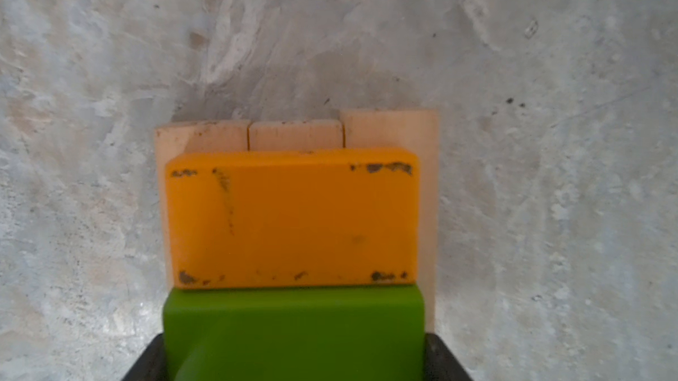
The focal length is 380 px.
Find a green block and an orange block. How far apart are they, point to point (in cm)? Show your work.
Green block: at (270, 352), depth ≈ 8.4 cm
Orange block: at (274, 218), depth ≈ 8.5 cm
Gap across the image ≈ 2.8 cm
Depth gap = 8.5 - 8.4 = 0.1 cm
Total distance = sqrt(gap across the image^2 + depth gap^2) = sqrt(2.8^2 + 0.1^2) = 2.8 cm
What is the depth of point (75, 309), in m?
0.120
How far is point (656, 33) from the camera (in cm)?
10.9
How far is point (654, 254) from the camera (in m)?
0.119
